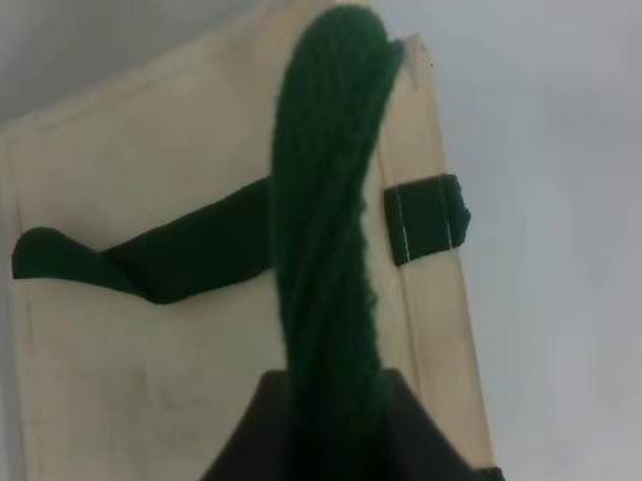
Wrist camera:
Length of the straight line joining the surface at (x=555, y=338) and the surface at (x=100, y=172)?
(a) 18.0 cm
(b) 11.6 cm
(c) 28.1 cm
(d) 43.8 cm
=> (c)
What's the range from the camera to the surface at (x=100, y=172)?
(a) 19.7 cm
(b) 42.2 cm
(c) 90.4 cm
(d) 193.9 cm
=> (b)
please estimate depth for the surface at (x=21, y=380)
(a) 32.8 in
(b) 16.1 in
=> (b)
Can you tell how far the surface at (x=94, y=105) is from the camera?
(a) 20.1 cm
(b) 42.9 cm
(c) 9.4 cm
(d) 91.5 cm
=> (b)
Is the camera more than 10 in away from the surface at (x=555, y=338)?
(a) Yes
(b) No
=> (a)
